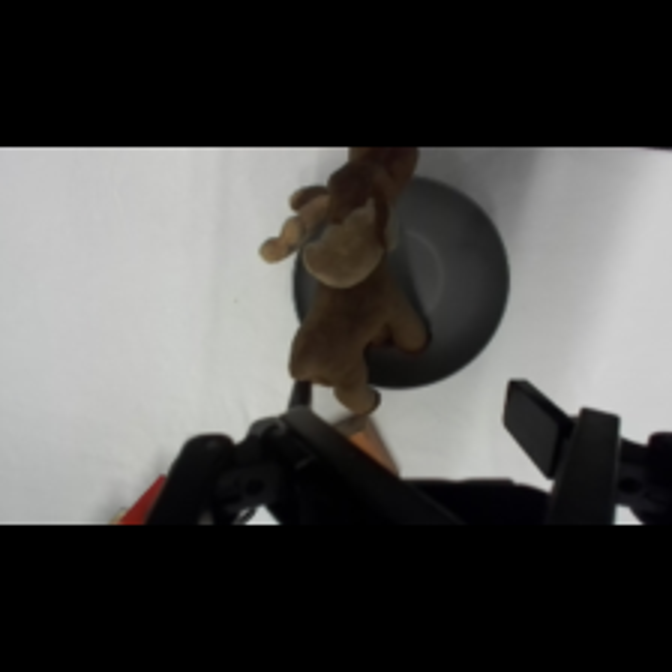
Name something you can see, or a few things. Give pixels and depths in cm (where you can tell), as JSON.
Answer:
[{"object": "dark brown floppy plush deer", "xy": [349, 292]}, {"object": "small dull-grey metal bowl", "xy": [457, 292], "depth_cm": 33.3}]

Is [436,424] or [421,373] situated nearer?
[421,373]

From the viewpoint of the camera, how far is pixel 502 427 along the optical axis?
0.375m

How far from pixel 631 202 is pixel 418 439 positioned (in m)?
0.293

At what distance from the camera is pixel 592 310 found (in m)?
0.342

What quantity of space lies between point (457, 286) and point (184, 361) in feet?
0.942

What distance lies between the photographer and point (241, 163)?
0.335 metres

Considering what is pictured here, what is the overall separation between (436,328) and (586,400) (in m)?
0.172

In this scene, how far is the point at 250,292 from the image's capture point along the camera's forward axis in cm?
36.4

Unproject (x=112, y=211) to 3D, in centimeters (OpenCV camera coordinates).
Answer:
(-22.0, -12.7, 35.5)

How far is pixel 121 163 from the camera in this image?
0.344 m

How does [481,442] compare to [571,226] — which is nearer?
[571,226]

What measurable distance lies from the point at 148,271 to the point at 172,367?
0.102 m

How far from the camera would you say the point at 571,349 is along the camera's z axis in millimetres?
352

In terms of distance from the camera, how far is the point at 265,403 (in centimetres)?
39.0

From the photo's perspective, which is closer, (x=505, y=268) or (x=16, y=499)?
(x=505, y=268)

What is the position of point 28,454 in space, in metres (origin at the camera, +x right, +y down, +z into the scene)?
(-0.365, 0.135, 0.428)

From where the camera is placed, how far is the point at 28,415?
0.416 meters
